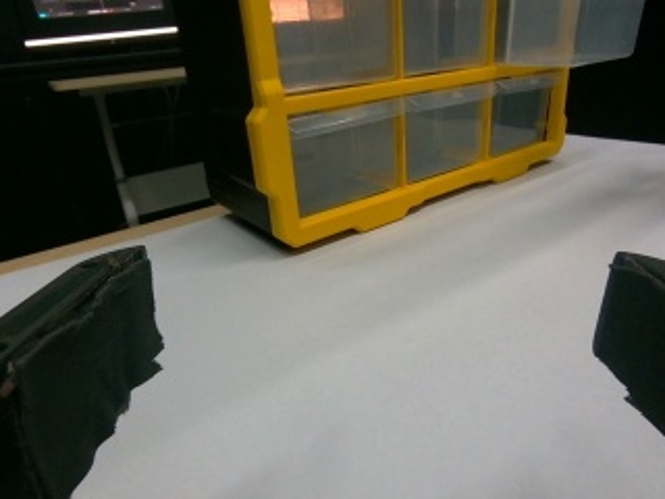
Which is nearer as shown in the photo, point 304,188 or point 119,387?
point 119,387

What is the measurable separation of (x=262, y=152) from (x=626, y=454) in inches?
10.51

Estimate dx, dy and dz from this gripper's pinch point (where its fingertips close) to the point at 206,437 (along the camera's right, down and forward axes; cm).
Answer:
(-6.5, 7.6, 8.6)

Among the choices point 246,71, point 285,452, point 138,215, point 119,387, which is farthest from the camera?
point 138,215

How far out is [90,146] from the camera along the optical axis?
1.64m

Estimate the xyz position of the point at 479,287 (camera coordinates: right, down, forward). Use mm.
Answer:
(97, 25, 298)

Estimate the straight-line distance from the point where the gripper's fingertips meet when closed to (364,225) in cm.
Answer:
28.4

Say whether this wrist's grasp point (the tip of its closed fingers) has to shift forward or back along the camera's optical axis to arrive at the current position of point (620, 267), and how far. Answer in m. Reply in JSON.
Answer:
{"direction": "back", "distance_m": 0.029}

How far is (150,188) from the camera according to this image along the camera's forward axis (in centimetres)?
174.3

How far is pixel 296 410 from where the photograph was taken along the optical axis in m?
0.21

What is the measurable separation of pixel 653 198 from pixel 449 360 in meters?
0.32

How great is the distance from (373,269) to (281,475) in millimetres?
178

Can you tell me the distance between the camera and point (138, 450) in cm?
19.6

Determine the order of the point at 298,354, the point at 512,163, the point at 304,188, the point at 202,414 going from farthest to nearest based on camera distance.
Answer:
the point at 512,163
the point at 304,188
the point at 298,354
the point at 202,414

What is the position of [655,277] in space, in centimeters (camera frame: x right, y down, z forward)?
(5.7, 0.5, 7.8)

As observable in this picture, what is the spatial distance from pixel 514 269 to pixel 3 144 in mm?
1775

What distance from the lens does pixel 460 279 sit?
310 mm

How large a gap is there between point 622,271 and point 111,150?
1784 millimetres

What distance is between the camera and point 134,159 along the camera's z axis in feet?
5.55

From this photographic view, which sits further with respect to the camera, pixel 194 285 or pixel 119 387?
pixel 194 285

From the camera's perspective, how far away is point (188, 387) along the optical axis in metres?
0.23

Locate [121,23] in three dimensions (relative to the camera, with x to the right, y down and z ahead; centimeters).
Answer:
(-65.7, -70.2, 139.4)

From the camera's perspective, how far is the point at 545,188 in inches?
18.41

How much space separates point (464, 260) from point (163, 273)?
23.3cm

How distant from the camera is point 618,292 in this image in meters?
0.09

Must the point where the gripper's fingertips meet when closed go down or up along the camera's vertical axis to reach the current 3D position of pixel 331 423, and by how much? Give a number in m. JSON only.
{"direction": "down", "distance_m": 0.070}
